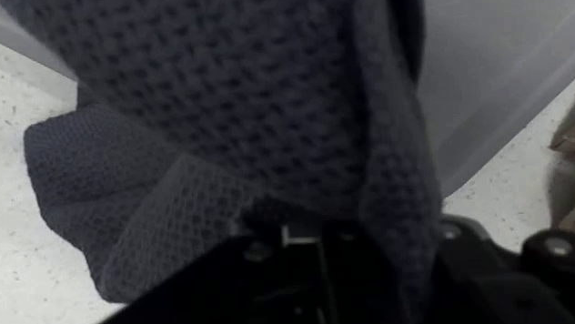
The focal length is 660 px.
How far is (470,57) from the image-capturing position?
35.4 centimetres

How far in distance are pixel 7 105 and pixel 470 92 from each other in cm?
24.6

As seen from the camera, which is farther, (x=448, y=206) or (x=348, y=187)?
(x=448, y=206)

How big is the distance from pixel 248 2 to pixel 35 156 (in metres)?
0.23

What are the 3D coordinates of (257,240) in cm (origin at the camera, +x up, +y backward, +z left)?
(-1.5, -12.7, 0.6)

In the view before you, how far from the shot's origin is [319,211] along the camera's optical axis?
13.7cm

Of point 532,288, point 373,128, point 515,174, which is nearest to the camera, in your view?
point 532,288

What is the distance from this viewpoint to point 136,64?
0.426ft

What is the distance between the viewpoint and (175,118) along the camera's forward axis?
0.14m

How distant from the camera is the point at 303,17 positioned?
0.13 metres

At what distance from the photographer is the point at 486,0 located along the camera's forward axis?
1.100 feet

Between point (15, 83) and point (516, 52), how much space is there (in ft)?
0.85

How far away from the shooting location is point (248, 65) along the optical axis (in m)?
0.13

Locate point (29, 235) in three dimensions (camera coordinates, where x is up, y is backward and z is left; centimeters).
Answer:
(-4.3, -38.4, 15.2)

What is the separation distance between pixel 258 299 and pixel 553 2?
11.36 inches

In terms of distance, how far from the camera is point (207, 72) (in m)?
0.13

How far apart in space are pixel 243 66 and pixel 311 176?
26mm

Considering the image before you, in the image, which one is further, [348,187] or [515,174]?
[515,174]

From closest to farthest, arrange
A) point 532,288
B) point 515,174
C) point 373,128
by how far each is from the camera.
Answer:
point 532,288, point 373,128, point 515,174

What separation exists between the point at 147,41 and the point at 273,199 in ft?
0.14

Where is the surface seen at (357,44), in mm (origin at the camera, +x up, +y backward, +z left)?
(23, -129, -13)

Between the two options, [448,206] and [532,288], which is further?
[448,206]

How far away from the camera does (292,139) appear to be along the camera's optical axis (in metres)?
0.13
